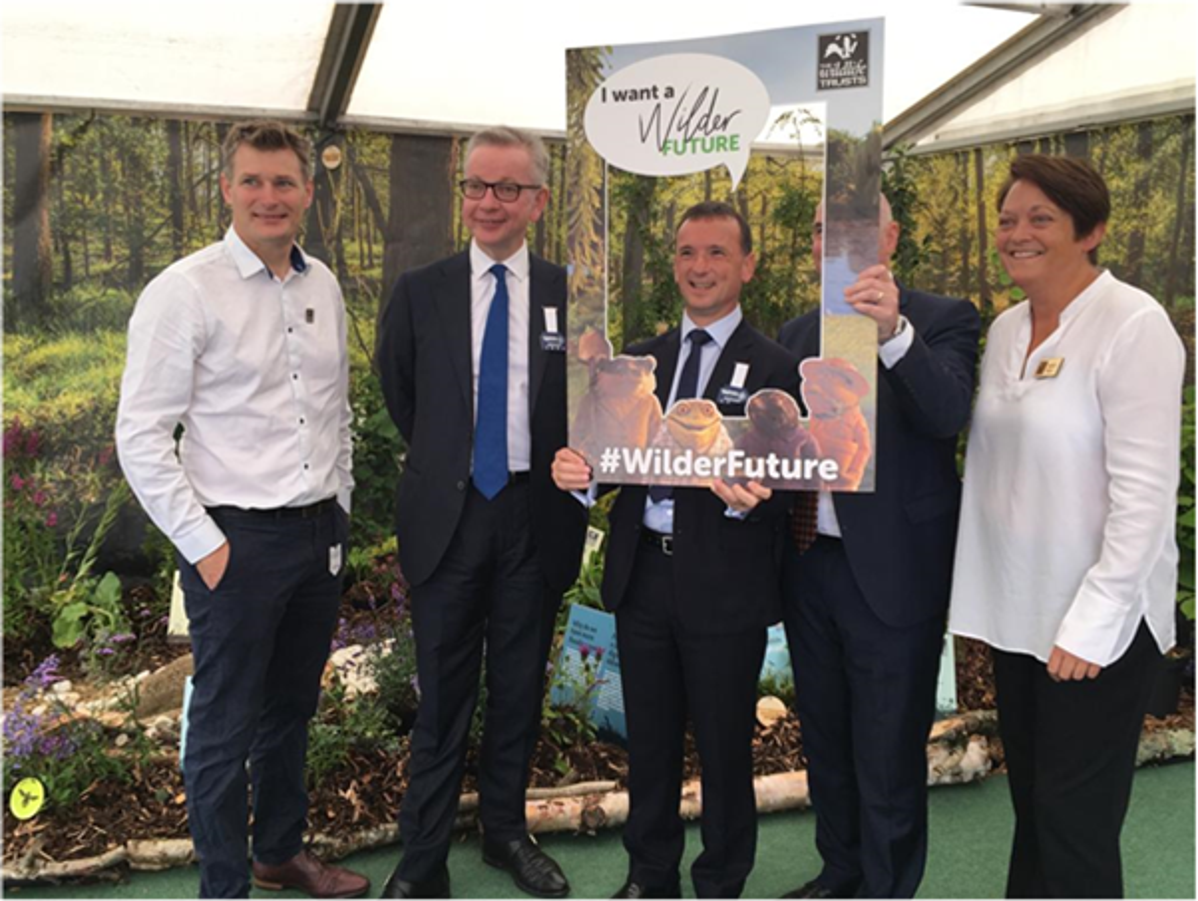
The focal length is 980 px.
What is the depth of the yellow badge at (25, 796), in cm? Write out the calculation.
Edges: (27, 777), (27, 820)
Physical span ≈ 15.0 cm
Span in pixels = 820 − 777 = 43 px
Depth = focal length × physical span ÷ span in pixels = 980 × 15.0 ÷ 43 = 341.9 cm
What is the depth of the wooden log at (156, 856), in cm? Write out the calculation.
Edges: (126, 856), (194, 852)
Physical span ≈ 22.8 cm
Span in pixels = √((194 − 126)² + (856 − 852)²) = 68 px
Depth = focal length × physical span ÷ span in pixels = 980 × 22.8 ÷ 68 = 328.6 cm
